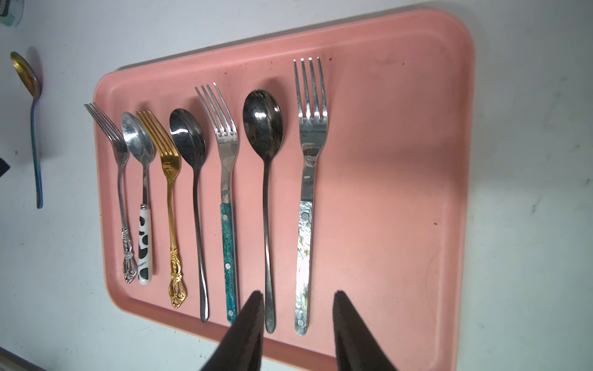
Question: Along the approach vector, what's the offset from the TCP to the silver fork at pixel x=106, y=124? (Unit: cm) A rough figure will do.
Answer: Roughly 18 cm ahead of the tips.

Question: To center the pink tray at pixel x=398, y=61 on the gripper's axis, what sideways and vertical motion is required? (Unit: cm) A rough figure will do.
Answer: Move the gripper 7 cm right and 9 cm up.

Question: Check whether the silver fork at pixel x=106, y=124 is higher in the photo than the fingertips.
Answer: Yes.

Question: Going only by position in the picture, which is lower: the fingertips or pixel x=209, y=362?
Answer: Pixel x=209, y=362 is lower in the picture.

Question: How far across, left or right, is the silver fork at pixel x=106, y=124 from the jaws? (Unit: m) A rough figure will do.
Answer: Close to 0.22 m left.

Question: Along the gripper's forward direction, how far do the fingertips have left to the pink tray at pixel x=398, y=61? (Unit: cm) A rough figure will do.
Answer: Around 12 cm to go.

